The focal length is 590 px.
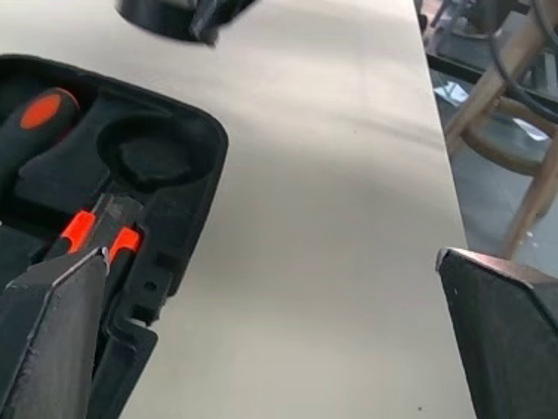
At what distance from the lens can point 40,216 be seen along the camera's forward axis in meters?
0.230

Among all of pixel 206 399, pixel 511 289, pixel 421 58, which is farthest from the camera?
pixel 421 58

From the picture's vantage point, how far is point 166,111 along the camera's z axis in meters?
0.295

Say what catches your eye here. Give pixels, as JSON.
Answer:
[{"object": "small dark tape roll", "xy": [159, 2]}]

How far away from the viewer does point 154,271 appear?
0.210 metres

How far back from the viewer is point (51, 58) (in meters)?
0.310

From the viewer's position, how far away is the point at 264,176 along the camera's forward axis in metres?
0.293

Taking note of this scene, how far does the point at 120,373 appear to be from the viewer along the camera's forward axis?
182mm

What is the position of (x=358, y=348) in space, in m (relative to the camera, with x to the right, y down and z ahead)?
(0.032, 0.056, 0.234)

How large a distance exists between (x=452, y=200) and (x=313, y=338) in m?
0.132

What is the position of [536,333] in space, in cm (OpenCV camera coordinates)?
(3.3, 1.6, 7.7)

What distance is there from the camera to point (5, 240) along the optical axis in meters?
0.207

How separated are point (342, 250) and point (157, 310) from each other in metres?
0.101

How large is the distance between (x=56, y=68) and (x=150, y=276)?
144 mm

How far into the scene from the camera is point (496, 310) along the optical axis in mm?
87

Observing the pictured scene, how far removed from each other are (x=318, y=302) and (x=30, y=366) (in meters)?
0.189

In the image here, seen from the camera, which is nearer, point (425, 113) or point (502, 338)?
point (502, 338)

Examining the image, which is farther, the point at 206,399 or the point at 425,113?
the point at 425,113
